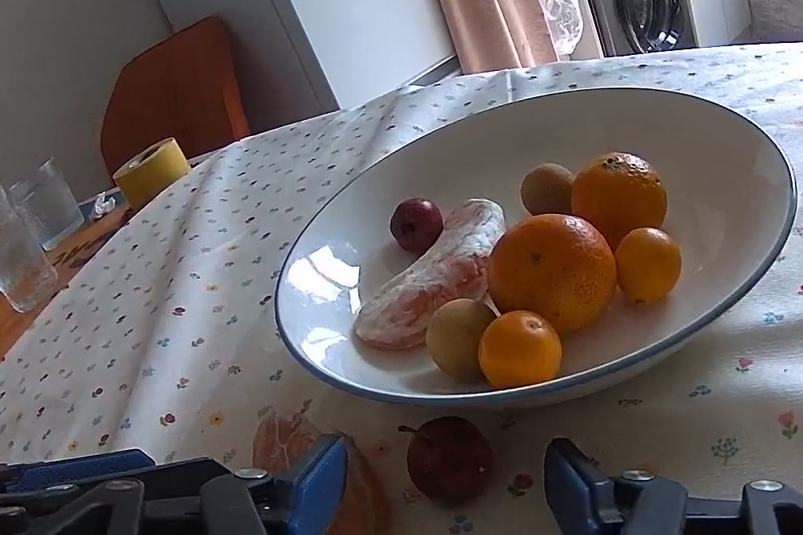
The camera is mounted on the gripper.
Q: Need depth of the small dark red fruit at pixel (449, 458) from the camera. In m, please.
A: 0.172m
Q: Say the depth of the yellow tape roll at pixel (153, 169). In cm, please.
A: 55.5cm
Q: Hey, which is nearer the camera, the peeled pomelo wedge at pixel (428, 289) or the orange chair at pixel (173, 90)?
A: the peeled pomelo wedge
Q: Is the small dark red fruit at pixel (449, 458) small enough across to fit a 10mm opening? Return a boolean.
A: false
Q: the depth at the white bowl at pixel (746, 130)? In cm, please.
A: 21.4cm
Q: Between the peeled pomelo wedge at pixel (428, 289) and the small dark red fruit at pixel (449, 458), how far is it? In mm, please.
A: 72mm
